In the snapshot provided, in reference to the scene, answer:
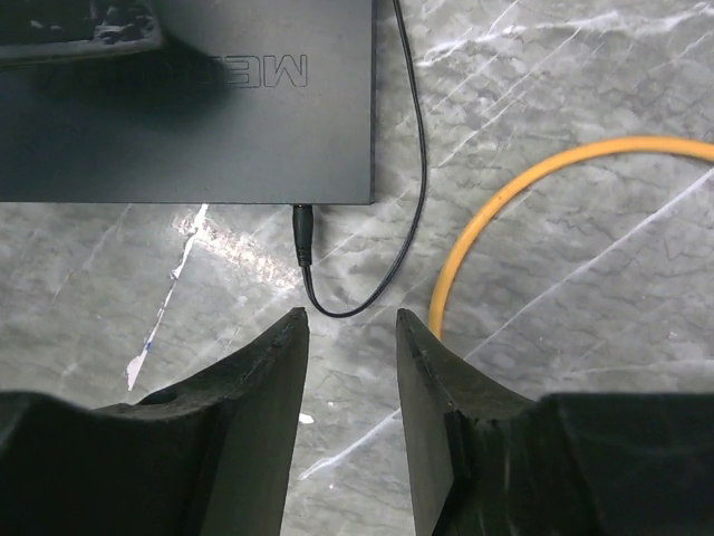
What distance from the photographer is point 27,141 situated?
0.175m

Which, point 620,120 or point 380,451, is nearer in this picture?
point 620,120

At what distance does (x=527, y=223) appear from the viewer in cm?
18.9

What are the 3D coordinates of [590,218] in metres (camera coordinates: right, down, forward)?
(0.096, -0.020, 0.186)

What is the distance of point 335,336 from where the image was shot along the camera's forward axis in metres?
0.204

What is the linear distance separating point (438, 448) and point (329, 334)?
148mm

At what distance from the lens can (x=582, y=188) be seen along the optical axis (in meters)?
0.184

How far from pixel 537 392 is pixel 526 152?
0.108 metres

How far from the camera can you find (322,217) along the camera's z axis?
195mm

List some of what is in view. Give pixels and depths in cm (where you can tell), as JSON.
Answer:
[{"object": "thin black wire", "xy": [423, 168]}, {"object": "small black barrel plug", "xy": [302, 232], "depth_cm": 17.9}]

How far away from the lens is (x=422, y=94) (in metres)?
0.183

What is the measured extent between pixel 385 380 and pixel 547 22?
0.548 feet

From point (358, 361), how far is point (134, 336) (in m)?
0.110

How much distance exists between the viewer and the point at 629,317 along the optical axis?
0.192 meters

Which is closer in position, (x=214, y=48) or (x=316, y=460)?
(x=214, y=48)

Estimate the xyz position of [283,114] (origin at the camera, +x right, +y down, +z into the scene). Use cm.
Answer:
(-3.1, -5.7, 16.5)

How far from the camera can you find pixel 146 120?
17.0cm

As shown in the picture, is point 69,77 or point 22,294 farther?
point 22,294
